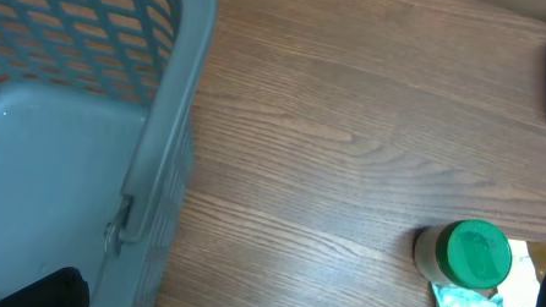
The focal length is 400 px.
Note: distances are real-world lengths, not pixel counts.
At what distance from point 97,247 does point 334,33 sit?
37.4 cm

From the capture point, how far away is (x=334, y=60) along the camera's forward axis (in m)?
0.505

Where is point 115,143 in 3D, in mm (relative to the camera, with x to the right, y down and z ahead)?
(-167, -11, 436)

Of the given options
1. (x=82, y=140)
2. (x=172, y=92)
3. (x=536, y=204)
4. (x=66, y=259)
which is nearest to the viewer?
(x=172, y=92)

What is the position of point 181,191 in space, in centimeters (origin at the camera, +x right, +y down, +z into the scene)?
(-9.0, 3.8, 40.3)

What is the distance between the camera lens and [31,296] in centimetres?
7.9

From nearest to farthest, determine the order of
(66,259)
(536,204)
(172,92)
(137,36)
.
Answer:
(172,92), (137,36), (66,259), (536,204)

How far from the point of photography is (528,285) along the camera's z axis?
0.425 m

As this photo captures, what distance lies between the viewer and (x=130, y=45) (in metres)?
0.326

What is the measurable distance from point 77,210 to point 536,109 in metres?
0.564

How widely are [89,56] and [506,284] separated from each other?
0.485 meters

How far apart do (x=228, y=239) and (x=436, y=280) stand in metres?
0.227

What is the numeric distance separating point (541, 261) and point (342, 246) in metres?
0.234

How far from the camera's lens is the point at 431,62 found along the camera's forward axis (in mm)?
510

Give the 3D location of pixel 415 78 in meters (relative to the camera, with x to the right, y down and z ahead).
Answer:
(0.185, -0.097, 0.503)

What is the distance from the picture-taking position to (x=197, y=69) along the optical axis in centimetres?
19.0

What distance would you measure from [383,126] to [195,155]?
230 millimetres

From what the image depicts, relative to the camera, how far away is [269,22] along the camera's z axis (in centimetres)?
51.4

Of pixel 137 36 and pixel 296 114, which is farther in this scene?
pixel 296 114

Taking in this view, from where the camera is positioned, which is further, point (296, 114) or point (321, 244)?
point (296, 114)

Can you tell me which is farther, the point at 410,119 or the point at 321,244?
the point at 410,119

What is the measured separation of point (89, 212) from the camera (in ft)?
1.371

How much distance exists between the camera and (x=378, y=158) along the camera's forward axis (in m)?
0.474
